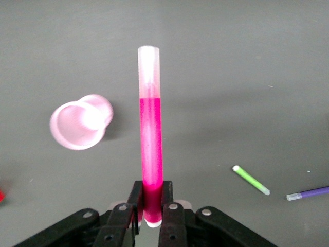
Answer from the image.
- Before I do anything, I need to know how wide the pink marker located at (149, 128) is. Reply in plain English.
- Something like 1.6 centimeters.
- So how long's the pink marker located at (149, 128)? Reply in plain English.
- It comes to about 13.1 centimeters.
